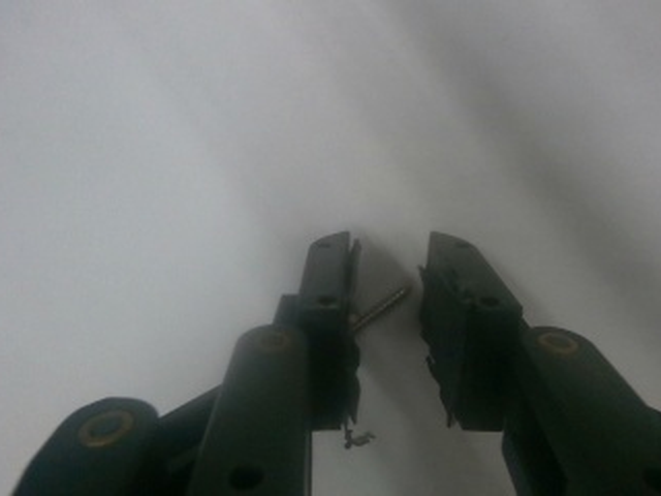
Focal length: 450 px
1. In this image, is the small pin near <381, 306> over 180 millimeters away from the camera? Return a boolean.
false
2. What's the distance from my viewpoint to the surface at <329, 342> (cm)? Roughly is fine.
Maybe 8 centimeters.
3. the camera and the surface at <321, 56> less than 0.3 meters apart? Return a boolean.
true
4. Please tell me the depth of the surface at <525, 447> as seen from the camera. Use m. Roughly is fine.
Somewhere near 0.06 meters.
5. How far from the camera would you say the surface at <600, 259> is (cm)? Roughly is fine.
The camera is 11 centimeters from the surface at <600, 259>.
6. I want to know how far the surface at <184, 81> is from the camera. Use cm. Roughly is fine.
Maybe 12 centimeters.
